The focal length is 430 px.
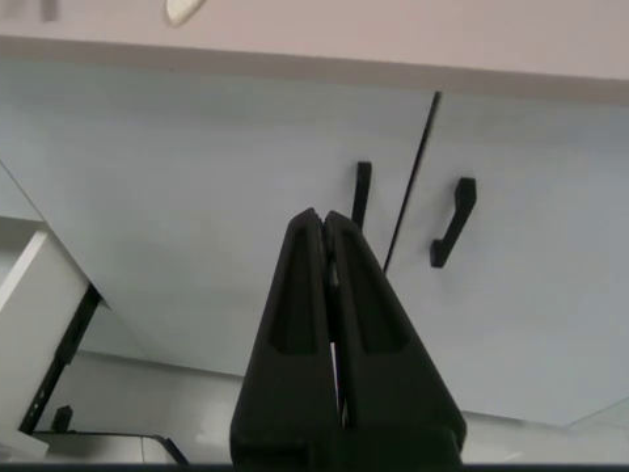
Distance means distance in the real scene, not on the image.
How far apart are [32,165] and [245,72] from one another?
245mm

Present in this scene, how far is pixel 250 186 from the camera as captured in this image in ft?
1.200

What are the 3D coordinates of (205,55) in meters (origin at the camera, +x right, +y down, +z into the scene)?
(-0.069, -0.113, 0.268)

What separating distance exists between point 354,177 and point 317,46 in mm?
108

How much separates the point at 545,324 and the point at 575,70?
0.318 meters

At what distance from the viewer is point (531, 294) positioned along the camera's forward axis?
1.455 feet

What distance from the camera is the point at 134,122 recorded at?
0.322 metres

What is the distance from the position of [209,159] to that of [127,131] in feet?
0.217

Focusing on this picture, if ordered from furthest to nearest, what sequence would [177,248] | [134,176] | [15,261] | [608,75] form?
1. [15,261]
2. [177,248]
3. [134,176]
4. [608,75]

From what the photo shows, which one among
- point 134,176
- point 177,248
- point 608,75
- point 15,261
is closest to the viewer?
point 608,75

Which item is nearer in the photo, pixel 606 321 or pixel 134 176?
pixel 134 176

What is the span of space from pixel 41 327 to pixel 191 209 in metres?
0.278

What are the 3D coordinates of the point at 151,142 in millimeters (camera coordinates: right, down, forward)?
(-130, -74, 337)

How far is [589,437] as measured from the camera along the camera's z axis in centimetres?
83.3

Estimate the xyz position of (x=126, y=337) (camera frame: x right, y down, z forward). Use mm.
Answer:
(-318, 173, 711)

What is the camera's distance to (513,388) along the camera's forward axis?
2.154 feet

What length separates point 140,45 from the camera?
0.883ft

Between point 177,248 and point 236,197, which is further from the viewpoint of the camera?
point 177,248

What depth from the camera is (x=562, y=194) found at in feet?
1.077

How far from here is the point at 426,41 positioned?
0.276 metres

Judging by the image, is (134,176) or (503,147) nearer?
(503,147)

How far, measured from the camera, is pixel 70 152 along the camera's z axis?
361 mm

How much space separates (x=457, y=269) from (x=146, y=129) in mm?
309
